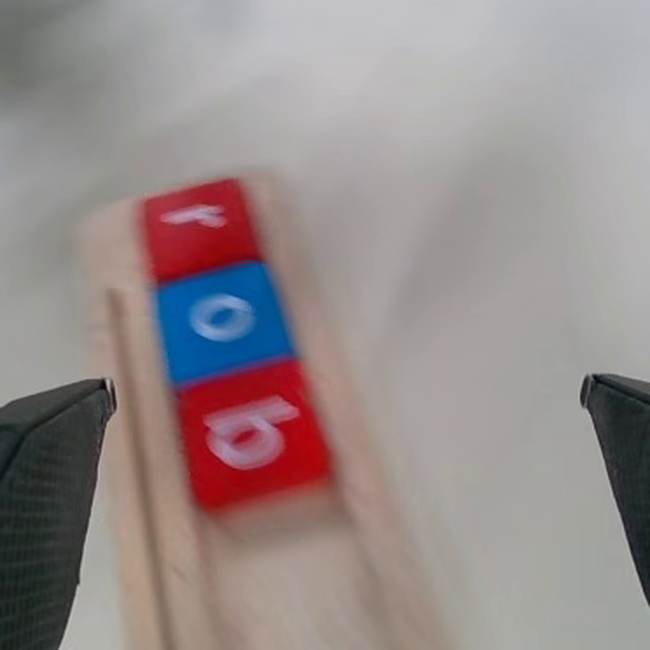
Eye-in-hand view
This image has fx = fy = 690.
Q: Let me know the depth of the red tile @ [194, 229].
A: around 21.0 cm
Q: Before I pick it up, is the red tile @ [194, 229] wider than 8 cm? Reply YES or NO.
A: NO
